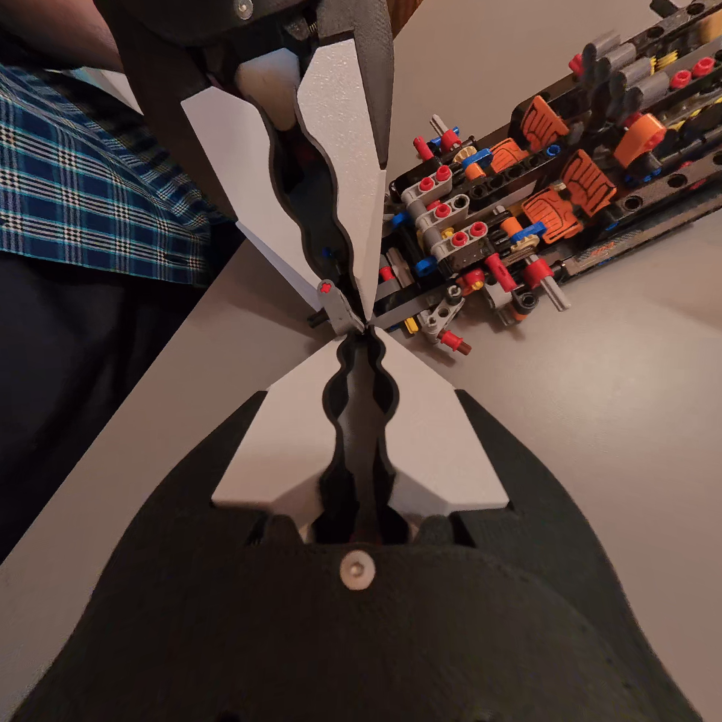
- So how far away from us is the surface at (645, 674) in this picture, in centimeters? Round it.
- 4 centimeters
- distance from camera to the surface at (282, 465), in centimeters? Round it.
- 7 centimeters
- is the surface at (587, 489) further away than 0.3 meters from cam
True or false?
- false
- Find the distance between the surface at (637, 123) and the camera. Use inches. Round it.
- 4 inches
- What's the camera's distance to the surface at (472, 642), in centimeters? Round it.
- 4 centimeters
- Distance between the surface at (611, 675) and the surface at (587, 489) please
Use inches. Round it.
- 4 inches
